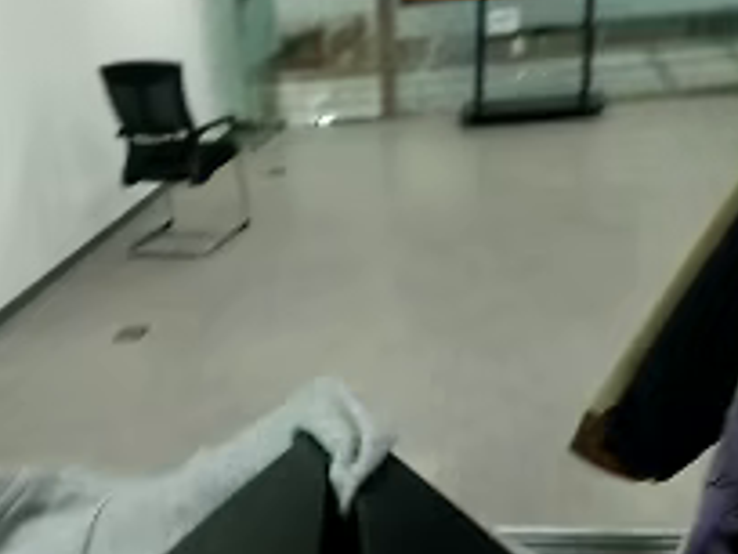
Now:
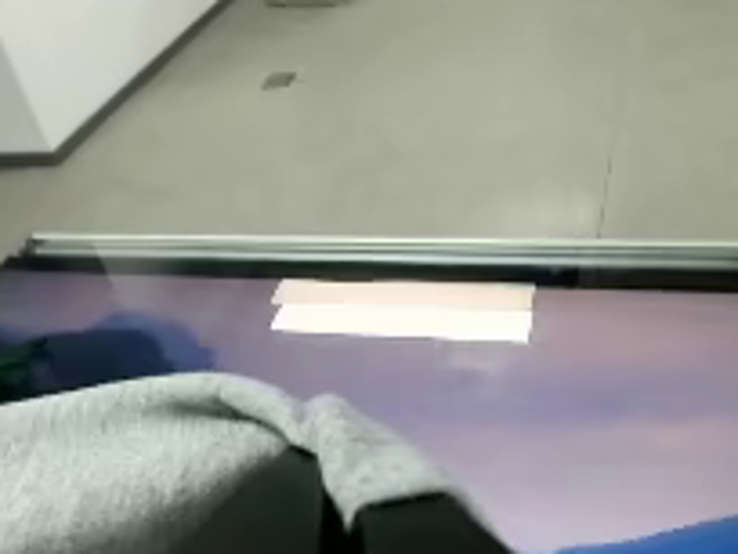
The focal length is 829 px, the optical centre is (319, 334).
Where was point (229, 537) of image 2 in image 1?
on the gripper
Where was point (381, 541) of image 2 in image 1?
on the gripper
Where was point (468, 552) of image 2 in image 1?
on the gripper
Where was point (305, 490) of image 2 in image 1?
on the gripper
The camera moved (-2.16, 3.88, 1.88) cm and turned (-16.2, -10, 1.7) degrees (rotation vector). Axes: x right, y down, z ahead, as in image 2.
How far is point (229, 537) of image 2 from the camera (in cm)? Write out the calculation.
Match in image 1: it moves with the camera, so can't triangulate
Estimated depth ≈ 14.0 cm
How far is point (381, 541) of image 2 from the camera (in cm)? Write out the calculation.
Match in image 1: it moves with the camera, so can't triangulate
Estimated depth ≈ 13.7 cm
